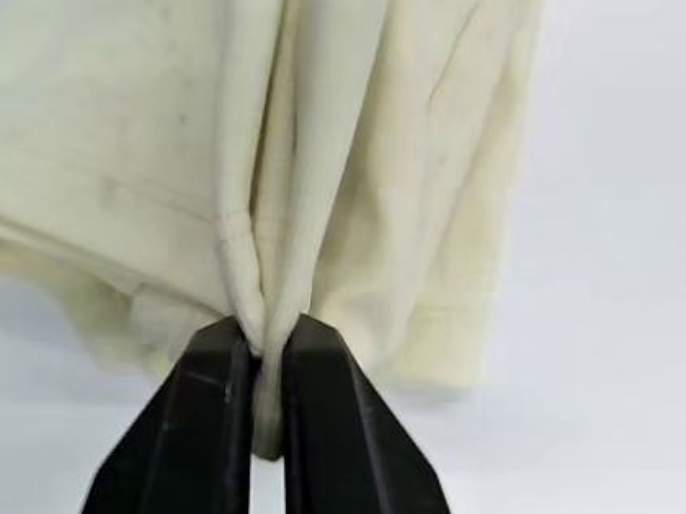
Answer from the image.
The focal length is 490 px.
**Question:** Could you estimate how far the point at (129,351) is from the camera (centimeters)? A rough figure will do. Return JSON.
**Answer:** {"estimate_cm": 13}

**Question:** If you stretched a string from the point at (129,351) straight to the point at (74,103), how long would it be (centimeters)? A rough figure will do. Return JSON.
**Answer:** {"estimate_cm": 7}

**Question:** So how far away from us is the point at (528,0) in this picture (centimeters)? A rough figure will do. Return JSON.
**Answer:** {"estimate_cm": 15}

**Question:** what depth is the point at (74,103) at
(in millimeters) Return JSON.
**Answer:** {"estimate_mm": 117}

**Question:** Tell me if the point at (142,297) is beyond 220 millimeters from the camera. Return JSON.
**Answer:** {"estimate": false}

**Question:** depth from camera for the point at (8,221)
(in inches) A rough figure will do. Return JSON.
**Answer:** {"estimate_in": 4}

